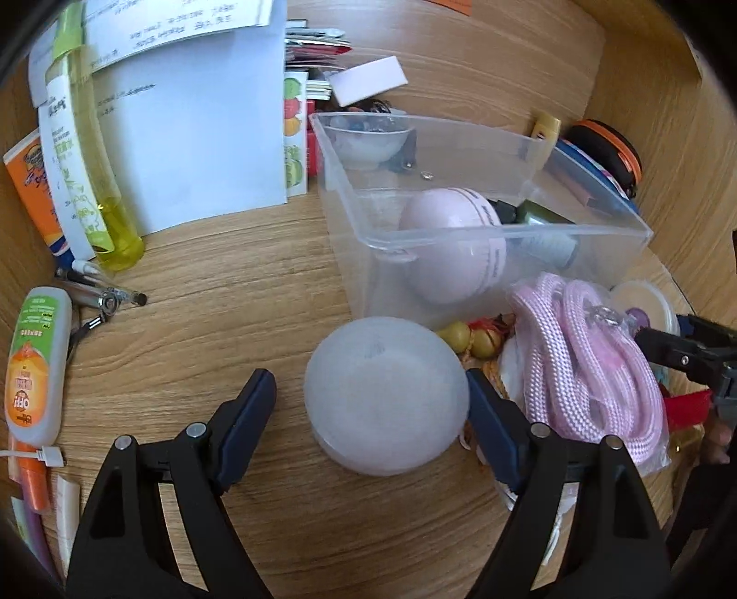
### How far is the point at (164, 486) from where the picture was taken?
8.1 centimeters.

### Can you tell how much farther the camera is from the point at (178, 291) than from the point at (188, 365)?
2.9 centimeters.

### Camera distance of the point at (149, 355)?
12.1 centimeters.

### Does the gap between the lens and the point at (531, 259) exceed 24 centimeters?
No.

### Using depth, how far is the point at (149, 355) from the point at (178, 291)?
4.7 centimeters.

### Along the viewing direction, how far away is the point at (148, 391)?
10.9 centimeters.

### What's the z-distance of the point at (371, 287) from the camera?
10.7 centimeters.

